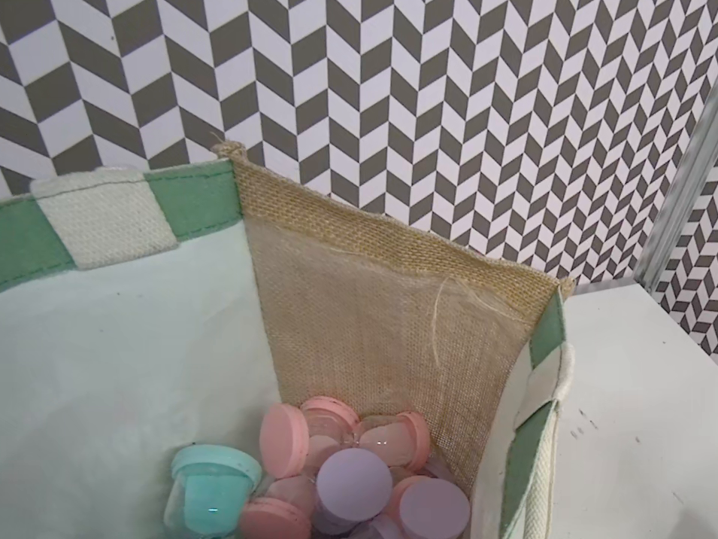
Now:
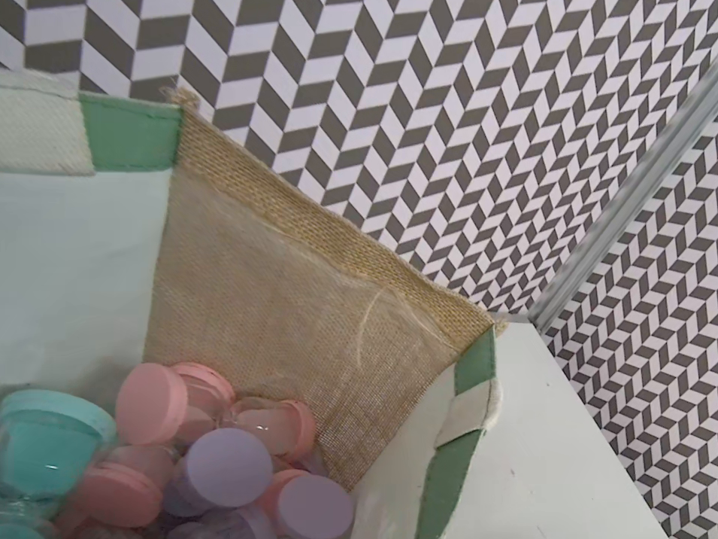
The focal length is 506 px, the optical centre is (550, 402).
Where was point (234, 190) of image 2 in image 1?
[293, 223]
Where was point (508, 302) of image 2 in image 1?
[610, 268]
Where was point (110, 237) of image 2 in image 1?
[215, 299]
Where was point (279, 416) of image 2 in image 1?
[397, 429]
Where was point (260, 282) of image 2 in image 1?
[345, 307]
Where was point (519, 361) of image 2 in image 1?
[633, 324]
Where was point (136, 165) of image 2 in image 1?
[210, 226]
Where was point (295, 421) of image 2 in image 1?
[411, 431]
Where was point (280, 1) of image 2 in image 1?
[322, 36]
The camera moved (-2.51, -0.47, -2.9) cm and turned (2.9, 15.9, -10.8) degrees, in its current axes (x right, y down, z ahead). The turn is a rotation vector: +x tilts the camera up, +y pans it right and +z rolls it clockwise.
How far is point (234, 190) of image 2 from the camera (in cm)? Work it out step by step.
Match in image 1: (293, 223)
Lens distortion: small, but non-square pixels can throw off triangulation
Depth by eye ≈ 27.3 cm
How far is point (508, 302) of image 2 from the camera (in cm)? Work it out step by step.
Match in image 1: (610, 268)
Lens distortion: small, but non-square pixels can throw off triangulation
Depth by eye ≈ 84.5 cm
